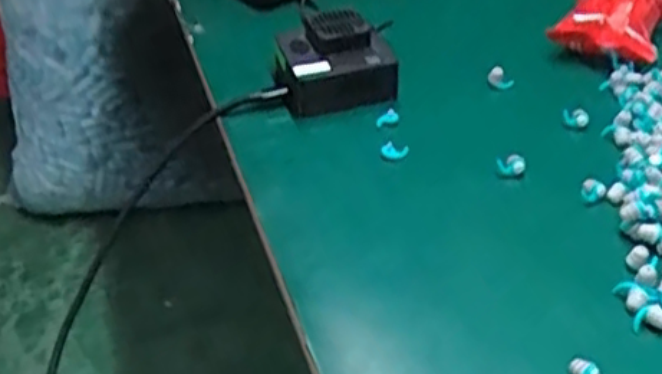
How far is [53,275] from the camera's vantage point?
5.379 ft

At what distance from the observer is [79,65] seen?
148.2 centimetres

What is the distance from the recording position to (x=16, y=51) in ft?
5.331

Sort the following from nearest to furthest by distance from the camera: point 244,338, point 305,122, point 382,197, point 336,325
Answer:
1. point 336,325
2. point 382,197
3. point 305,122
4. point 244,338

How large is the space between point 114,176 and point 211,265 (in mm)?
266

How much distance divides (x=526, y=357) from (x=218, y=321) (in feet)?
3.704

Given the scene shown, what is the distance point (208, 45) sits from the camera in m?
0.698

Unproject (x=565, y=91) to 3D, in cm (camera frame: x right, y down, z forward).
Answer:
(17.6, -7.2, 61.8)

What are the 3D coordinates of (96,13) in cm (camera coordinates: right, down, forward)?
(-41.5, -30.7, 147.8)

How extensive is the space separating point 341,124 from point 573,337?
235mm

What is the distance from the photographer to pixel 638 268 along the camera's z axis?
464 millimetres

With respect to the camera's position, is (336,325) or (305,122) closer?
(336,325)

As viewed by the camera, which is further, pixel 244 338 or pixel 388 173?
pixel 244 338

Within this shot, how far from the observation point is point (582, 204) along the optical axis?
516mm

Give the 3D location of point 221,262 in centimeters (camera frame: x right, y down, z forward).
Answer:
(-20.9, 14.5, 159.2)

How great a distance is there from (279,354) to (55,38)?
0.695 metres

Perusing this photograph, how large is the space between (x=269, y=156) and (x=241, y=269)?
1033 millimetres

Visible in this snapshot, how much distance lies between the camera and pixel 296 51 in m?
0.603

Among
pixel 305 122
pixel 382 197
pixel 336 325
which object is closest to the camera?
pixel 336 325

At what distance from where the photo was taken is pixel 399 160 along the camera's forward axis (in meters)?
0.558

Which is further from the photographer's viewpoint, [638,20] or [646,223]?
[638,20]

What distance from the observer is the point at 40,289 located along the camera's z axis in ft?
5.313

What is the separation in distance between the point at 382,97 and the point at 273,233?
16.2 centimetres
